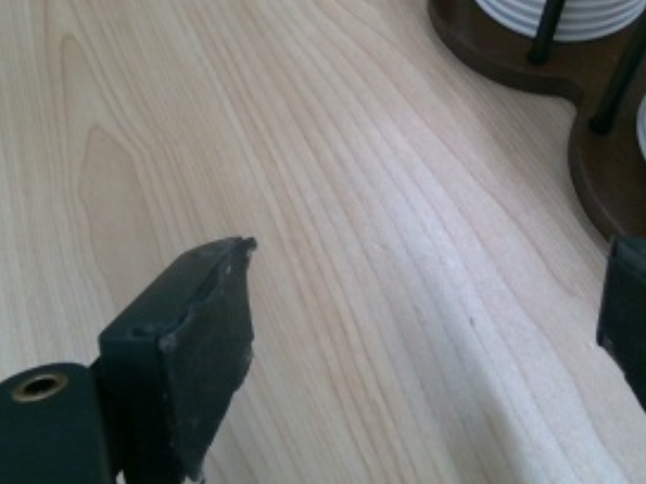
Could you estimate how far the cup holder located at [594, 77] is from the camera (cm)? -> 18.2 centimetres
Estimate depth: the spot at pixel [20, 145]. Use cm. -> 22.3 centimetres
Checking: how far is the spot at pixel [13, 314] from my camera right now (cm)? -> 18.9 centimetres
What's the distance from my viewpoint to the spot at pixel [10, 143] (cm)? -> 22.5 centimetres
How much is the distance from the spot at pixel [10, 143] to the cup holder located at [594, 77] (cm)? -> 23.2 centimetres
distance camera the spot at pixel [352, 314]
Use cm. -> 16.9 centimetres
